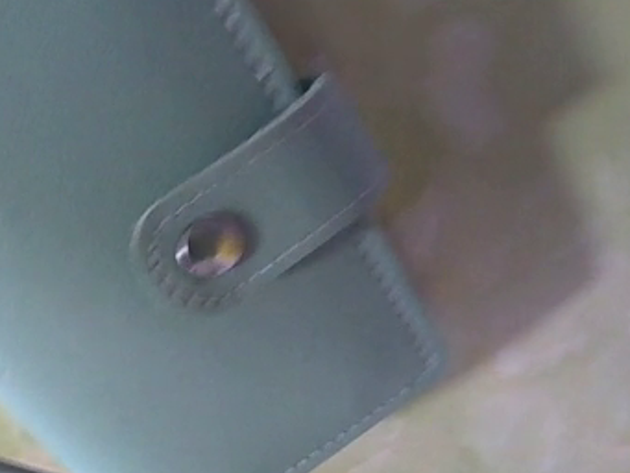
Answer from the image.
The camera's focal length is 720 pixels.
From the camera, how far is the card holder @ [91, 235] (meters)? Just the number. 0.111
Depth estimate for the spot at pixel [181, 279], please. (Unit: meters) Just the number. 0.115
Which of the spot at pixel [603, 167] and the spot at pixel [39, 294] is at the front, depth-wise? spot at pixel [39, 294]
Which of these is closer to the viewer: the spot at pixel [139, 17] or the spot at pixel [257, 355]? spot at pixel [139, 17]
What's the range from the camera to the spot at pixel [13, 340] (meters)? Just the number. 0.115
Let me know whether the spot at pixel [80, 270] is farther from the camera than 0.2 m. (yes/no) no
